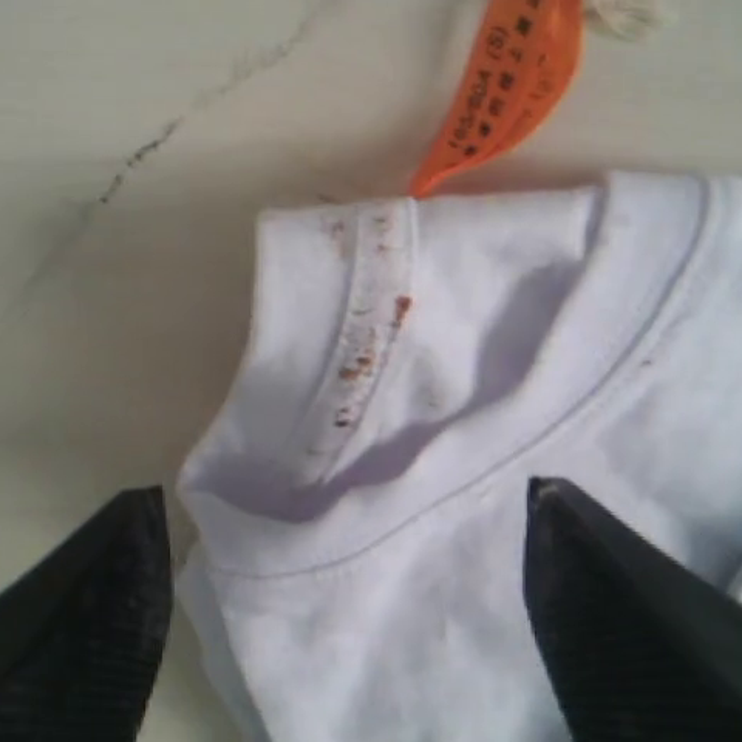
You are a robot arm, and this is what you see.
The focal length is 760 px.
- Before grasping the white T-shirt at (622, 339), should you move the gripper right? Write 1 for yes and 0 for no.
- 1
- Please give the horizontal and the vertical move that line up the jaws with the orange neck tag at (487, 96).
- 3 cm to the right and 6 cm up should do it.
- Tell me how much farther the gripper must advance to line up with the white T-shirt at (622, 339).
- 5 cm.
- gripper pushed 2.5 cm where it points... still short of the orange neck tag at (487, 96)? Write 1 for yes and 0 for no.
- 1
